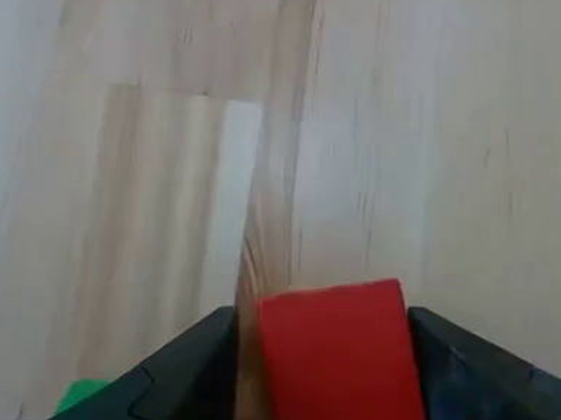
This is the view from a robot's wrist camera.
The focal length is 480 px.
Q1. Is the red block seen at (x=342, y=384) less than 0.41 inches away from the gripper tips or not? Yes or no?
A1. No

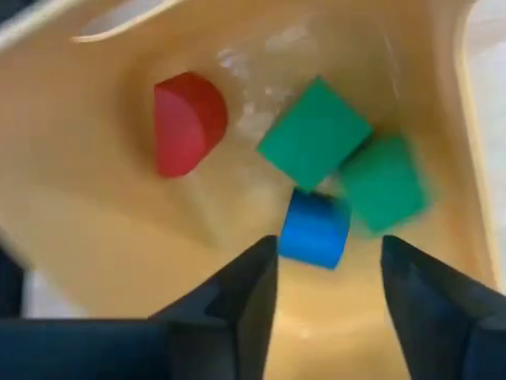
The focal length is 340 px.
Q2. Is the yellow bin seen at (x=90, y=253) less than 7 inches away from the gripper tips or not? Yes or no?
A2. Yes

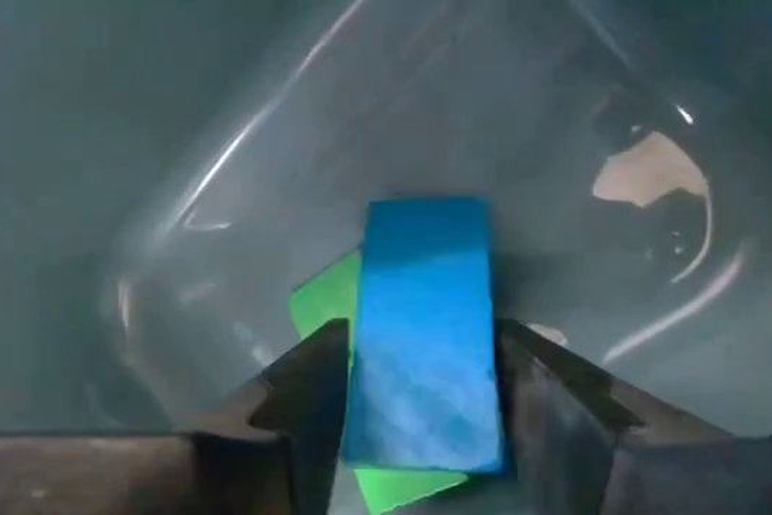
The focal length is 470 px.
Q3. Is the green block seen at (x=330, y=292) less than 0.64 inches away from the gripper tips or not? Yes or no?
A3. No

